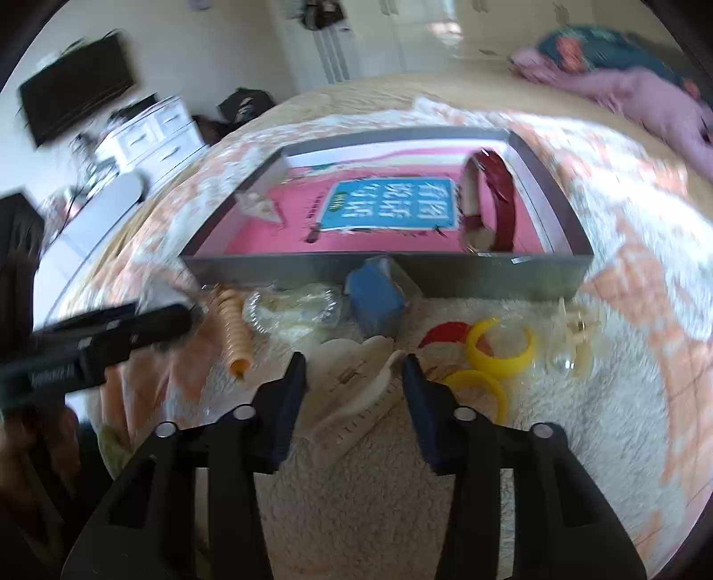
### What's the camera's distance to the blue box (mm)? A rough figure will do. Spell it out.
One hundred twenty-eight millimetres.

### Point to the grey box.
[467, 271]

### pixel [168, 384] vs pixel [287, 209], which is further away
Pixel [287, 209].

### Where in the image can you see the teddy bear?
No teddy bear visible.

